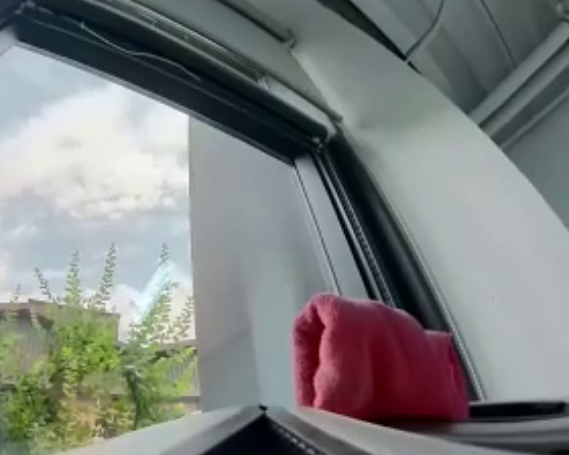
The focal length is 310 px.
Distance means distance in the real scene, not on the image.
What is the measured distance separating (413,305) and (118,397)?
2202mm

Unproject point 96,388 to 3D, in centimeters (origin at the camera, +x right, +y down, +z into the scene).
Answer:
(-131.6, 113.3, 175.1)

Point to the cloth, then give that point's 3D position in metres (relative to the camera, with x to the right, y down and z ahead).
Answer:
[368,364], at (0.031, 0.049, 0.103)

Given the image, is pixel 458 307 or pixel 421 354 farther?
pixel 458 307

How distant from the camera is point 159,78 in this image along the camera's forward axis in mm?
504

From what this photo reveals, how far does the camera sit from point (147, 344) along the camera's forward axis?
2090 millimetres

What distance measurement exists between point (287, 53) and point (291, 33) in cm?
14.3

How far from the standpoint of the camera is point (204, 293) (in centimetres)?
114.7

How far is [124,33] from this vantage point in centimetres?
43.1

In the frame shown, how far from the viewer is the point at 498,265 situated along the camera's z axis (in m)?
0.416

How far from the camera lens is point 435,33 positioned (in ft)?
4.575

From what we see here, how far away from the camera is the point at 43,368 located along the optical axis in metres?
1.589

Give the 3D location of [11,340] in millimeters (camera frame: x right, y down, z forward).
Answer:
(-1826, 735, 1516)

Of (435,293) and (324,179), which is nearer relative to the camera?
(435,293)

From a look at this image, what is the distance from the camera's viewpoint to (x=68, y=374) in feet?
5.485

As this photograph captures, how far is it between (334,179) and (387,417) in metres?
0.576

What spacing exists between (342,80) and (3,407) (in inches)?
100.68

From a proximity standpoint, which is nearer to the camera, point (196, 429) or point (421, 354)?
point (196, 429)
